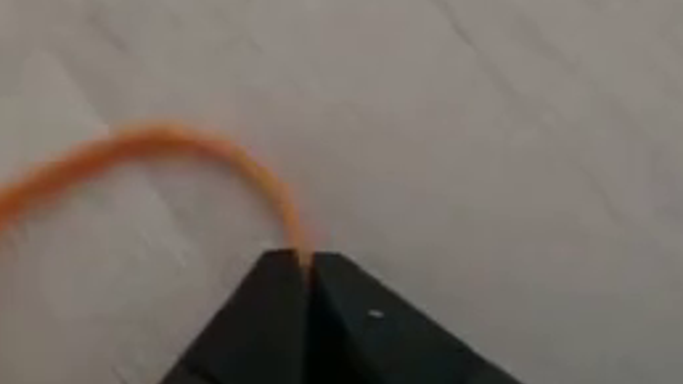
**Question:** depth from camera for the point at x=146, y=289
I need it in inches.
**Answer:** about 3.9 in

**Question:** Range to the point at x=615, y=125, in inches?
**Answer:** about 4.2 in

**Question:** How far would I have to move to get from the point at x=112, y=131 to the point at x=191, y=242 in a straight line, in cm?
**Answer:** about 1.6 cm

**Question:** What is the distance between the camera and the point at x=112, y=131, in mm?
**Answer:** about 101 mm

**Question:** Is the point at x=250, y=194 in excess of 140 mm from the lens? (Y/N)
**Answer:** N

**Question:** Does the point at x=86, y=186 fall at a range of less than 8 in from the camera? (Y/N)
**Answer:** Y

